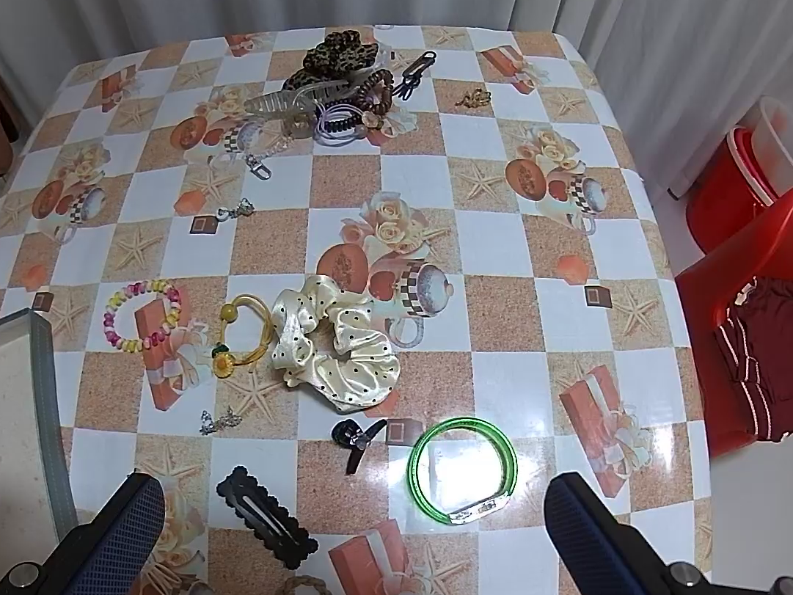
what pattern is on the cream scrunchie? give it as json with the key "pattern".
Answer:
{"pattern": "small dark polka dots"}
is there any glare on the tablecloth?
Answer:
yes, there's a bright shiny reflection around the green bangle.
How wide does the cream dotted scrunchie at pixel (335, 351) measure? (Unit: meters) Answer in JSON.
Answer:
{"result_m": 0.070}
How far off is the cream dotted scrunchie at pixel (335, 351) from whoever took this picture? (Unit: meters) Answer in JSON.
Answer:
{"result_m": 0.329}
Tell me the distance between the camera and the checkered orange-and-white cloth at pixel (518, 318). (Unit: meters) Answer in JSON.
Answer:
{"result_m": 0.347}
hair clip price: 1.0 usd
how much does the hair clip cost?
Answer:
the hair clip costs 1.0 usd.
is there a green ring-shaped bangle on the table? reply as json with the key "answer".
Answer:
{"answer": "yes"}
